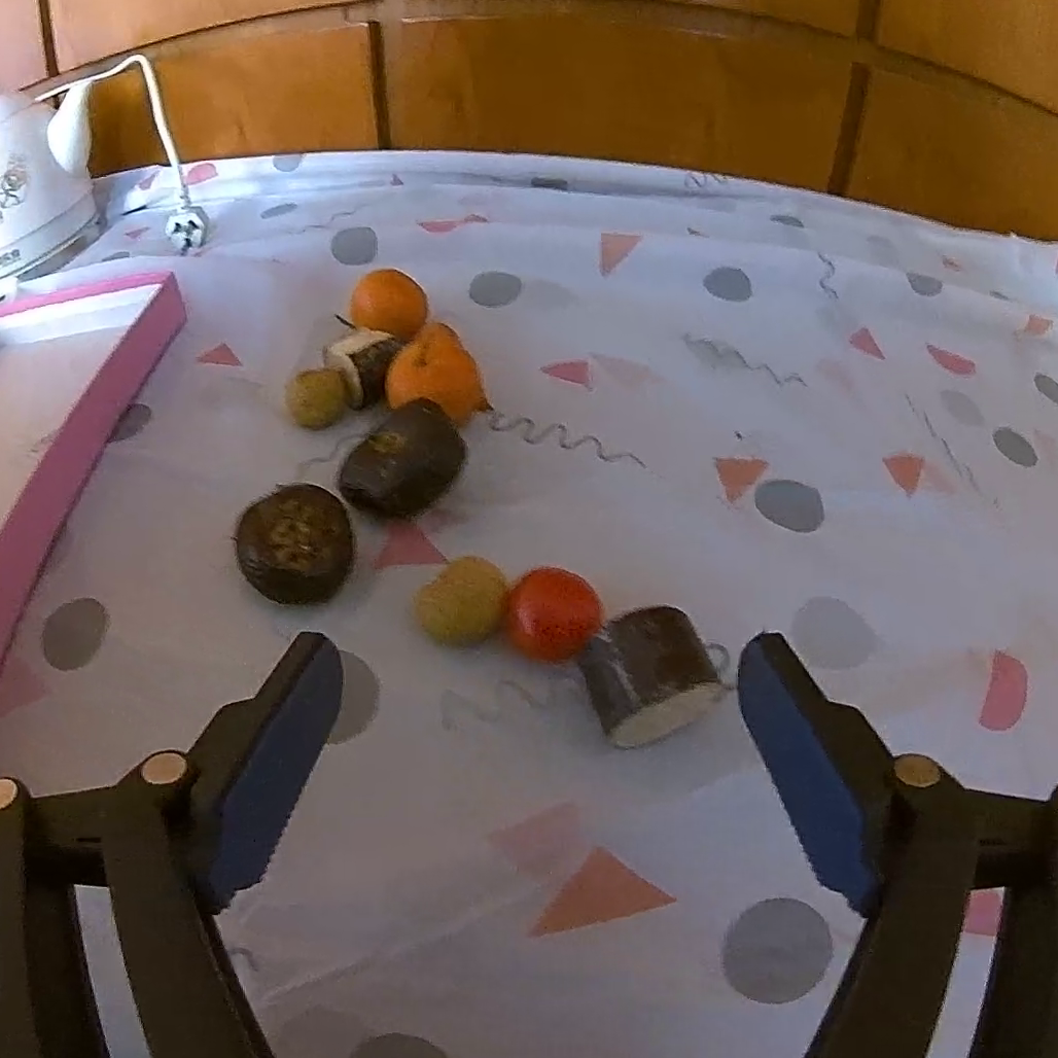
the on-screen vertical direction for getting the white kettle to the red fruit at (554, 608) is down
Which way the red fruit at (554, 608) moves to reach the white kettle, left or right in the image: left.
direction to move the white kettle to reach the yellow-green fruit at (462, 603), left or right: right
